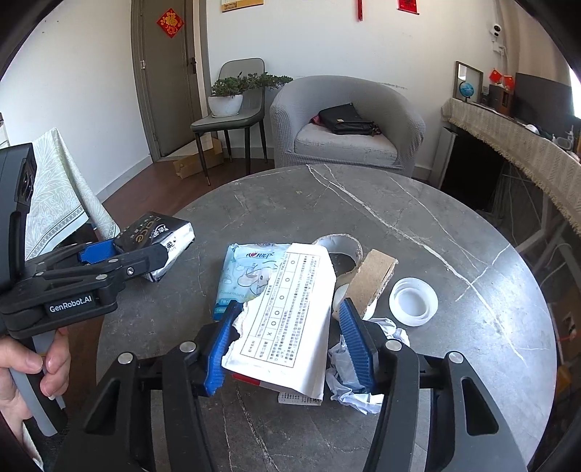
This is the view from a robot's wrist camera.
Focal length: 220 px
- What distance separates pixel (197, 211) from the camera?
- 0.25 meters
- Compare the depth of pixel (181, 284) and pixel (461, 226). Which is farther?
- pixel (461, 226)
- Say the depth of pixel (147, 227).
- 0.16 meters
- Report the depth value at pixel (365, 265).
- 0.14 meters
